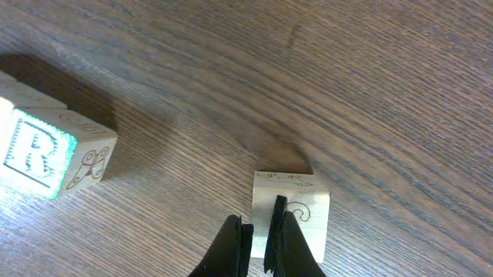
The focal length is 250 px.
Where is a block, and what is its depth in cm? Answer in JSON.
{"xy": [60, 147], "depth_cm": 10.2}
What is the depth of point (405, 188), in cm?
12.4
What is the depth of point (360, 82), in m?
0.120
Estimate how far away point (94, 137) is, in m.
0.113
